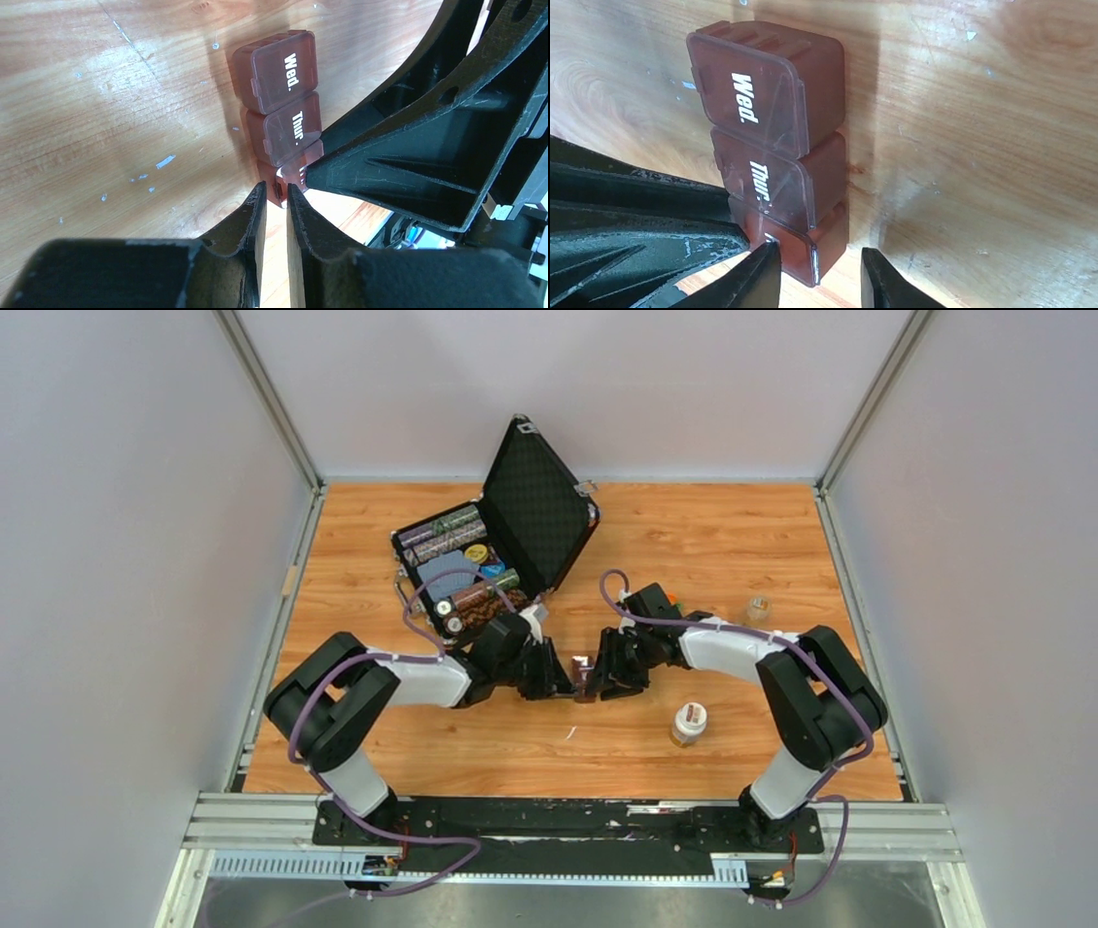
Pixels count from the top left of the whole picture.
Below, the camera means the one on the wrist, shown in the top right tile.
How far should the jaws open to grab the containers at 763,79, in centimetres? 4.3 centimetres
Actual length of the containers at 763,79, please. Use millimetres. 68 millimetres
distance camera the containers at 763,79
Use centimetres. 10.3 centimetres
